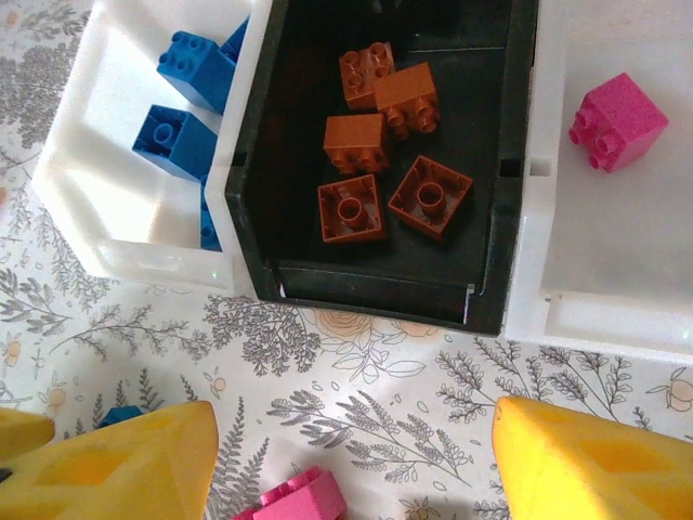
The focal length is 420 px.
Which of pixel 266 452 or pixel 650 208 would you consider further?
pixel 266 452

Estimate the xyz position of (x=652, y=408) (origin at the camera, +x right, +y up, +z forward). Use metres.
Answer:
(0.135, -0.066, 0.186)

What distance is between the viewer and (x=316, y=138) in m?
0.24

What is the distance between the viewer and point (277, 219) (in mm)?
210

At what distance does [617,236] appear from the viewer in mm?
204

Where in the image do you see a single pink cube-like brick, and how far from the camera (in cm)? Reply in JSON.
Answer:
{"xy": [617, 120], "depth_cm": 18.6}

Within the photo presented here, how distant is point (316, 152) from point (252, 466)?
0.18 m

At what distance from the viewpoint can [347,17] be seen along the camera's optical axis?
0.24m

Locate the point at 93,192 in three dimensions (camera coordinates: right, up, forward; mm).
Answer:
(-151, 40, 247)

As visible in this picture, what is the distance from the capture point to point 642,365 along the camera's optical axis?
191 mm

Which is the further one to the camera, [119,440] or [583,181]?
[583,181]

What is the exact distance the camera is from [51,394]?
28.4 centimetres

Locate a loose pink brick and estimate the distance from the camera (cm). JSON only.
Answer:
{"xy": [303, 498], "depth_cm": 19.0}

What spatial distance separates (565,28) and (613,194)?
9.1cm

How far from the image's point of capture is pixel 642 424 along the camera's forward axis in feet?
0.61

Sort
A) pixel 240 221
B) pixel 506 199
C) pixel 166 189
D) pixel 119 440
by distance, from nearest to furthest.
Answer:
1. pixel 119 440
2. pixel 506 199
3. pixel 240 221
4. pixel 166 189

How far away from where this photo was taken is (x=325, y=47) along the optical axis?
0.23 m

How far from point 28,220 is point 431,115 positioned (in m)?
0.32

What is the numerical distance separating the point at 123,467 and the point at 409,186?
183 mm
